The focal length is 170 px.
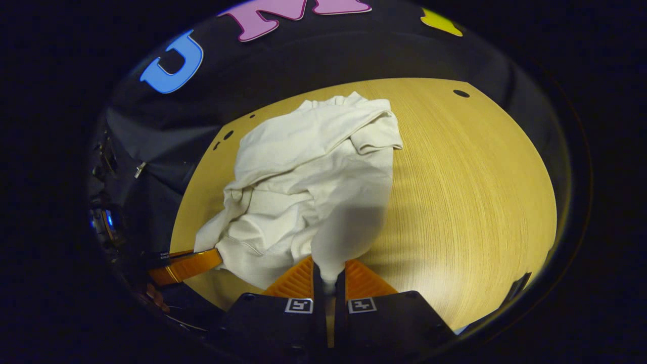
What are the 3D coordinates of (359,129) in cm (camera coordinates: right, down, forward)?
(6.3, -11.8, 27.4)

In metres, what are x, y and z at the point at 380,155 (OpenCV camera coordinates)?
(0.092, -0.056, 0.250)

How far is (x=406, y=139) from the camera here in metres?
0.27

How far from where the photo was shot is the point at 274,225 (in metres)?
0.24

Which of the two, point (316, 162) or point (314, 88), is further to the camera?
point (314, 88)

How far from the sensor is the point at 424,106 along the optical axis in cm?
29.9

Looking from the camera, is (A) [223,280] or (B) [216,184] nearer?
(A) [223,280]

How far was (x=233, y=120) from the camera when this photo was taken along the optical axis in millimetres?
621

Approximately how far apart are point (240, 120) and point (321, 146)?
0.54 meters

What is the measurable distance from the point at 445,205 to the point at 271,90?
634mm

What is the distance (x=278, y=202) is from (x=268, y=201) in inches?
0.95

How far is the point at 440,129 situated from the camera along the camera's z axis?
252 millimetres

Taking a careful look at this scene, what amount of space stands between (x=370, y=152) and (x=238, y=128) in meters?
0.55

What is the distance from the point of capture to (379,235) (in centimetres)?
20.1

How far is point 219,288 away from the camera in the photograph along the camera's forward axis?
0.22m

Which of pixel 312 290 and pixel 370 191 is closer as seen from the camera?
pixel 312 290

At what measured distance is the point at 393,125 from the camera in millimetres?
263

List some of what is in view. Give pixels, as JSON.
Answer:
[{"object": "bare wooden table", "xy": [465, 177]}]
